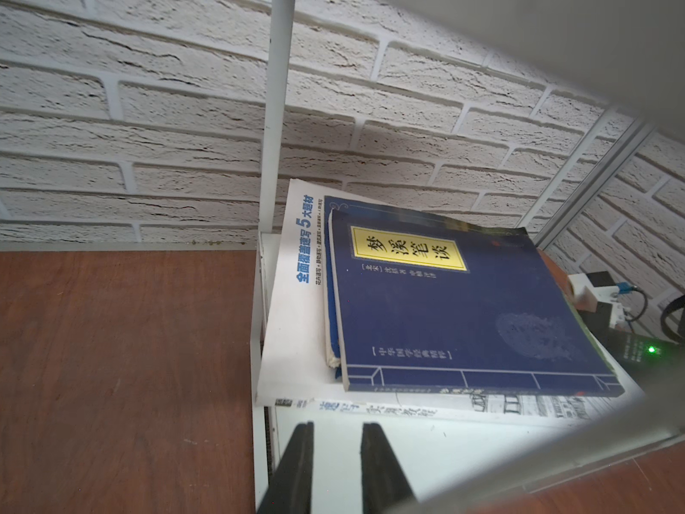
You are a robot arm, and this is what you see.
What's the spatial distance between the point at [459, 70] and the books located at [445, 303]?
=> It's about 36.6 centimetres.
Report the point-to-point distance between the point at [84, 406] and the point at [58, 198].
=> I'd say 25.8 centimetres.
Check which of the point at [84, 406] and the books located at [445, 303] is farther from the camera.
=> The point at [84, 406] is the farther one.
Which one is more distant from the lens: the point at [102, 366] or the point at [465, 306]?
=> The point at [102, 366].
